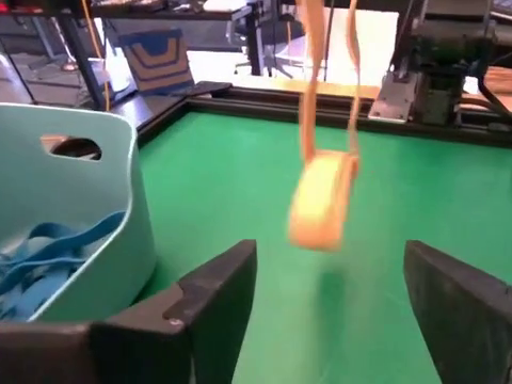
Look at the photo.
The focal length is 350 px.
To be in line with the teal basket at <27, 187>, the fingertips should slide 0.248 metres left.
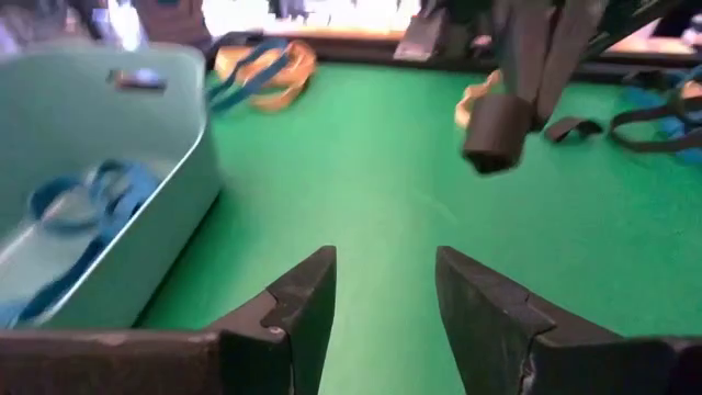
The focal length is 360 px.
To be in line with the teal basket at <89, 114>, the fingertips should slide 0.263 metres left.
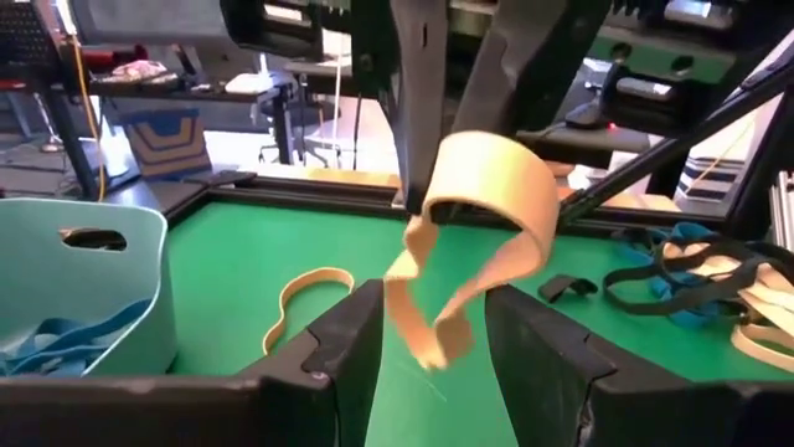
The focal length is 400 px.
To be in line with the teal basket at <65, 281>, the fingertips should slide 0.294 metres left.
